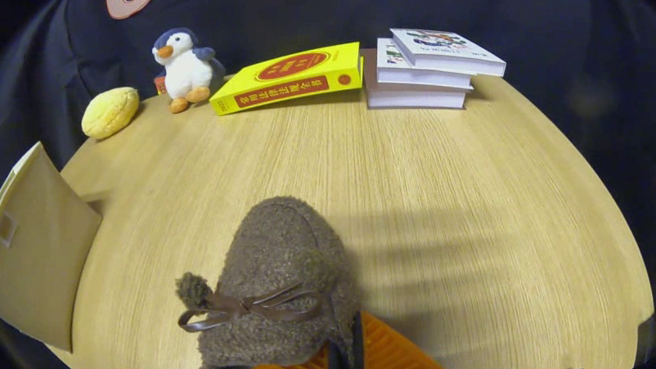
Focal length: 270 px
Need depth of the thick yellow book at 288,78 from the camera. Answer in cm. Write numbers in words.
thirty-nine centimetres
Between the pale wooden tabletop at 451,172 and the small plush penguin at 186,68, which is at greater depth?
the small plush penguin
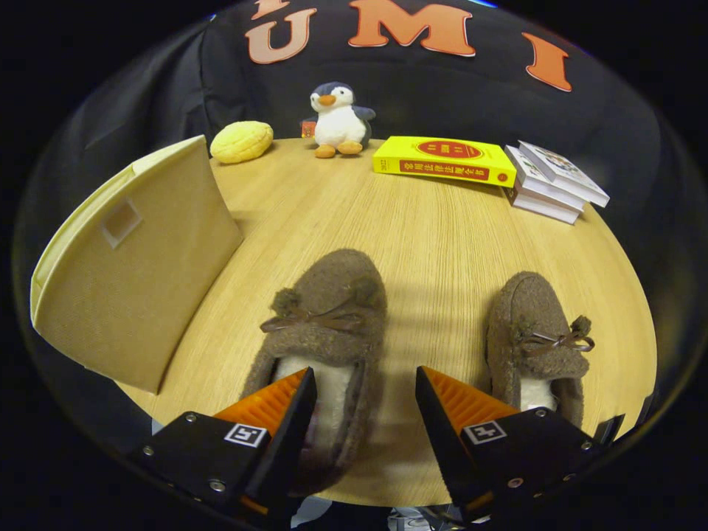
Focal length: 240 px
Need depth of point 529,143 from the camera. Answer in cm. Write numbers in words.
forty-five centimetres
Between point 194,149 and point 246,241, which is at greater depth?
point 246,241
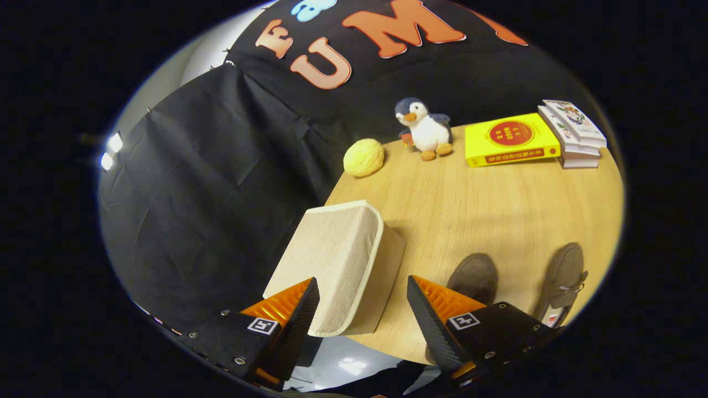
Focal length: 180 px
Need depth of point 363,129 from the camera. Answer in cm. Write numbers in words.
ninety-four centimetres
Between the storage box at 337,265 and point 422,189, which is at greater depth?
point 422,189
